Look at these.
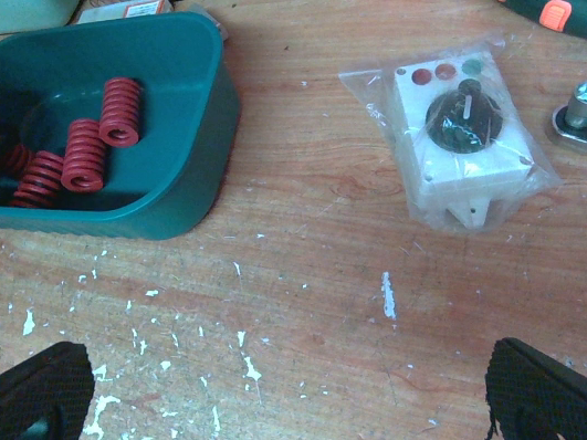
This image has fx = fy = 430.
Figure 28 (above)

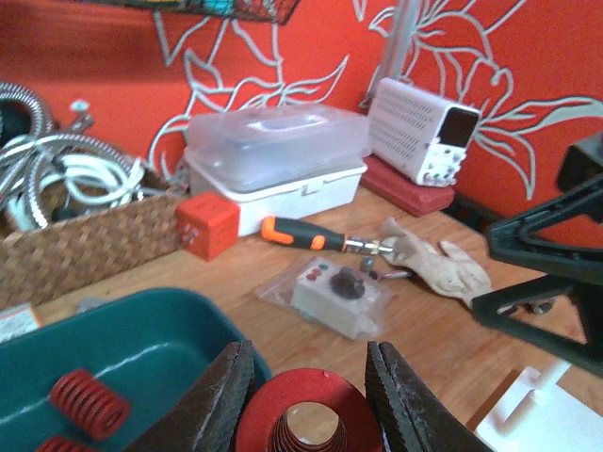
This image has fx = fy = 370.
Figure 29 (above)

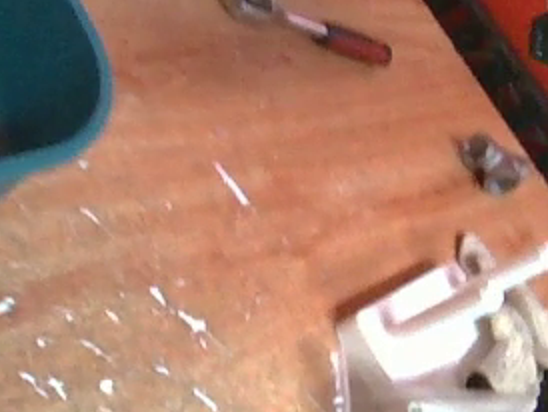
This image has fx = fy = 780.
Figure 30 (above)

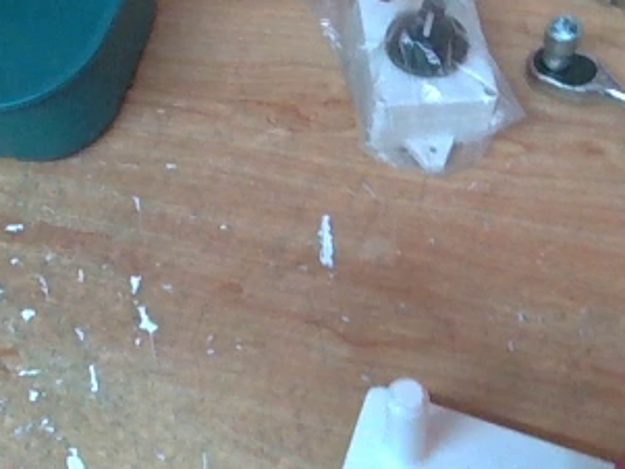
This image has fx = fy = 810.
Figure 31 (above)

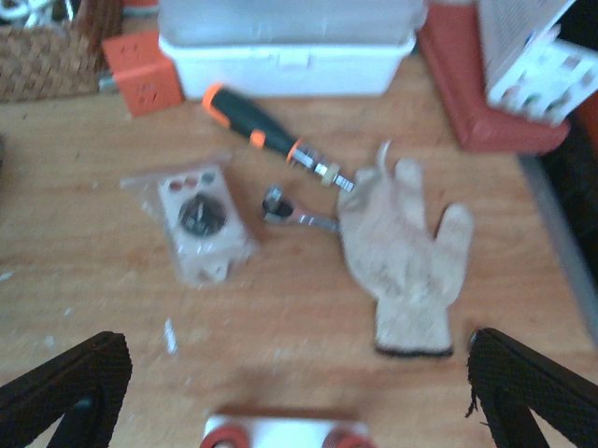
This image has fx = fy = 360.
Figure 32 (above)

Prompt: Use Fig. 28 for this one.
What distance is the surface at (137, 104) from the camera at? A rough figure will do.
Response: 14 in

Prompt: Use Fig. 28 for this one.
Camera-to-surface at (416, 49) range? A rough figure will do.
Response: 12 in

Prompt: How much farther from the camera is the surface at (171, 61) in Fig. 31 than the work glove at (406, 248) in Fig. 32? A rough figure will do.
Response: 4 in

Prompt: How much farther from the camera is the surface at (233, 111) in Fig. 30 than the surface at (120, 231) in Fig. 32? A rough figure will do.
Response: 4 in

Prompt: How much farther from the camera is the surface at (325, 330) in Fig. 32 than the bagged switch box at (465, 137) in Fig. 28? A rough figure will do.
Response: 4 in

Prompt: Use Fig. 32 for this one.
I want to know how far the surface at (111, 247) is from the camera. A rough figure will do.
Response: 13 in

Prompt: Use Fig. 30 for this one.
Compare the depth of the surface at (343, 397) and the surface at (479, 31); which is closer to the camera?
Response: the surface at (343, 397)

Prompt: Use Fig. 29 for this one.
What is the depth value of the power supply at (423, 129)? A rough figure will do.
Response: 25 in

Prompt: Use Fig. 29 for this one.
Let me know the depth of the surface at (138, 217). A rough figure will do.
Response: 15 in

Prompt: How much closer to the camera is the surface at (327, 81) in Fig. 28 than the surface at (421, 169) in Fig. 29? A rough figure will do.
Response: 12 in

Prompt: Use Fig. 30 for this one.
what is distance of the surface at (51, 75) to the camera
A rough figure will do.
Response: 11 in

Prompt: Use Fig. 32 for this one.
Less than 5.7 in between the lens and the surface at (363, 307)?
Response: no

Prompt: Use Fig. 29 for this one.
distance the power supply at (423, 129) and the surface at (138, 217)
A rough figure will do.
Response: 19 in

